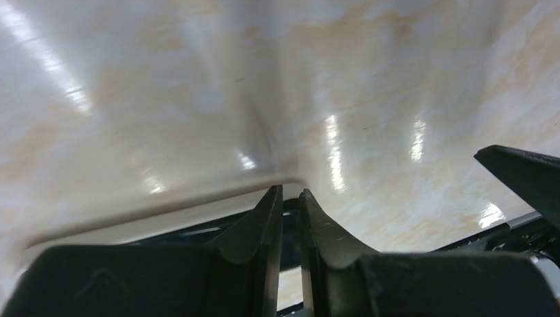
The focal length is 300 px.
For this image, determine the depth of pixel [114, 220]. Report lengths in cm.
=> 15.2
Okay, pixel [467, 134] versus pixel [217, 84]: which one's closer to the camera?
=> pixel [217, 84]
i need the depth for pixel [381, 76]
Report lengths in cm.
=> 13.5
